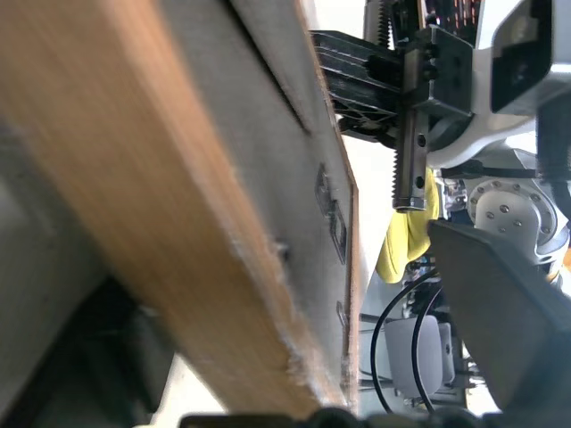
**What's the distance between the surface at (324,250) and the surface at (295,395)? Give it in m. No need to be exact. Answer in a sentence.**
Between the surface at (324,250) and the surface at (295,395), the distance is 0.04m.

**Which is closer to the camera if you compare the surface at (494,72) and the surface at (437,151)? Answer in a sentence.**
Of the surface at (494,72) and the surface at (437,151), nearest the camera position is the surface at (494,72).

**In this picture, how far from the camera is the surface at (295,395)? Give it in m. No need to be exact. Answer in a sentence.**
The surface at (295,395) sits 0.07m from the camera.

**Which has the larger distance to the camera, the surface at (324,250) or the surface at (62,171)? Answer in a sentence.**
For the surface at (324,250) versus the surface at (62,171), the deeper object is the surface at (324,250).

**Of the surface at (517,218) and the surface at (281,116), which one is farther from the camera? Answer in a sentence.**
In this photo, of the surface at (281,116) and the surface at (517,218), the more distant one is the surface at (517,218).

